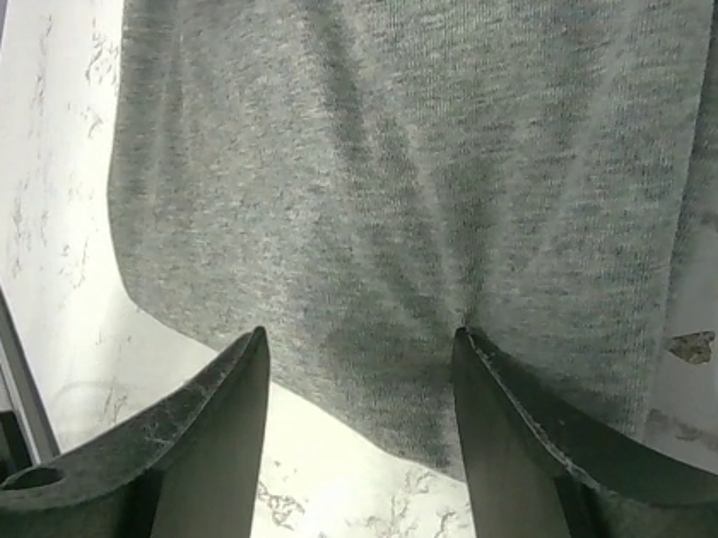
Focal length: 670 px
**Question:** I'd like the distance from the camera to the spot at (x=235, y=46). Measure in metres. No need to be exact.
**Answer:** Depth: 0.17 m.

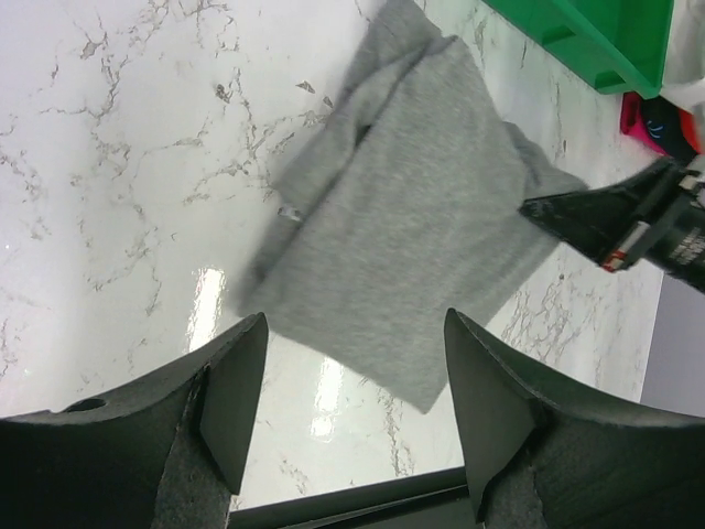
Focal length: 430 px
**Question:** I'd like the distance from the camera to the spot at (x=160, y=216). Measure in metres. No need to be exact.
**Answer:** Depth: 0.26 m.

